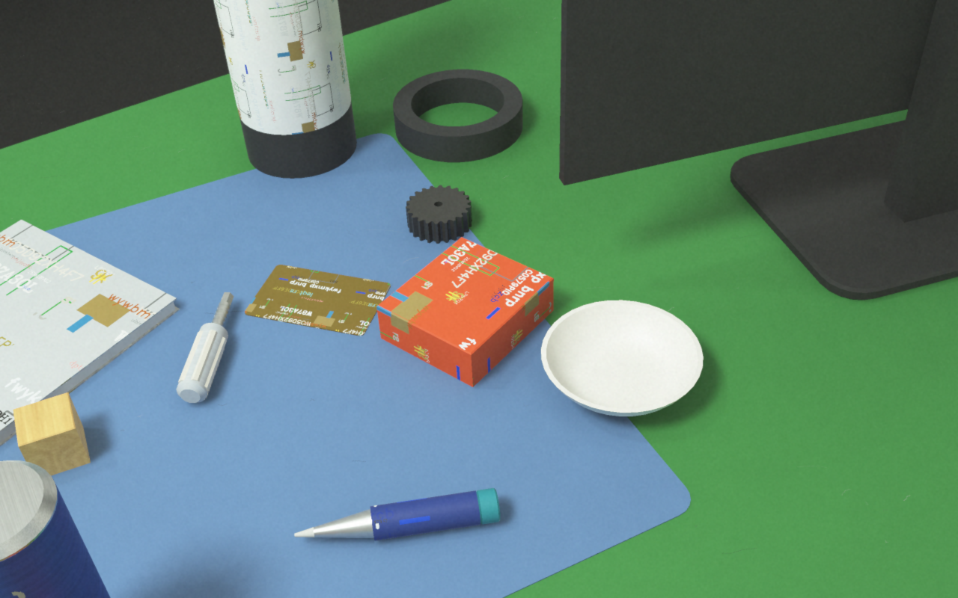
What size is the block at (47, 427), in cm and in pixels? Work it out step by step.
Actual size ≈ 4.2 cm
Endpoints: (39, 401), (61, 471)
Size in the image = √((61 − 39)² + (471 − 401)²) = 73 px
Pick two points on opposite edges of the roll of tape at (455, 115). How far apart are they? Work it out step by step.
Actual size ≈ 10.3 cm
Endpoints: (394, 115), (522, 115)
Size in the image = 522 − 394 = 128 px
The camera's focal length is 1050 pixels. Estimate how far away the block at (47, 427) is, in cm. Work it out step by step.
Depth = focal length × actual size / size in the image = 1050 × 4.2 / 73 = 60.4 cm
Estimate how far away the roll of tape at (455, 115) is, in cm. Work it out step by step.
Depth = focal length × actual size / size in the image = 1050 × 10.3 / 128 = 84.5 cm
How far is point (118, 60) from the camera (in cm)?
280.0
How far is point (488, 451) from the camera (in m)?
0.602
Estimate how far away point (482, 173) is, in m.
0.814
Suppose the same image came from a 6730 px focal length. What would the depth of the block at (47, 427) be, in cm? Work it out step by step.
Depth = focal length × actual size / size in the image = 6730 × 4.2 / 73 = 387.2 cm
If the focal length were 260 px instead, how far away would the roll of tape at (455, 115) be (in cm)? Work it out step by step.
Depth = focal length × actual size / size in the image = 260 × 10.3 / 128 = 20.9 cm
